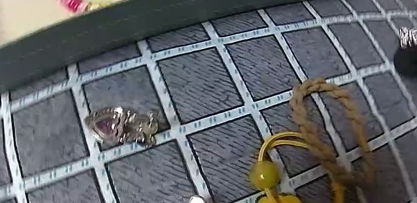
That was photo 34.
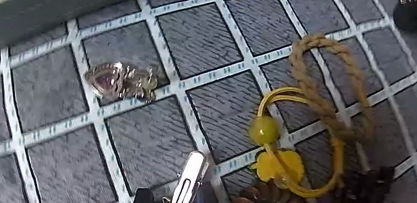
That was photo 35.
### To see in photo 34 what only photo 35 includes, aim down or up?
down

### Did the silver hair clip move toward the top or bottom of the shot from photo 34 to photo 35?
top

